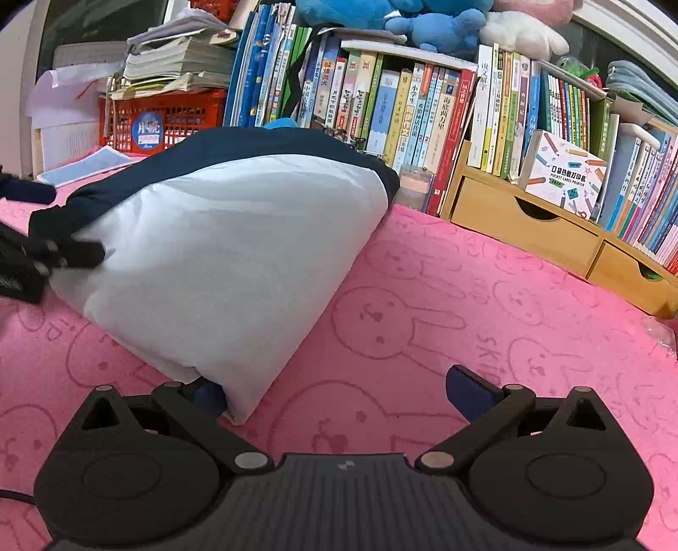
Query: how much further is the point at pixel <423, 106> than the surface at <548, 382> from the cam
Result: 7.6 inches.
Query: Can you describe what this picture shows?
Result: A black gripper is near a white and dark piece of fabric on a pink surface with rabbit drawings, with rows of books, a red basket of papers and plush toys behind it.
Query: What's the depth of the surface at <534, 187> in this frame?
Result: 14.2 inches.
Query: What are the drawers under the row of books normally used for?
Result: Storing small items
Query: Say the depth of the blue booklet at pixel <85, 165>.
Result: 16.2 inches.
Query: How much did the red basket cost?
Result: I can't tell its price from the photo.
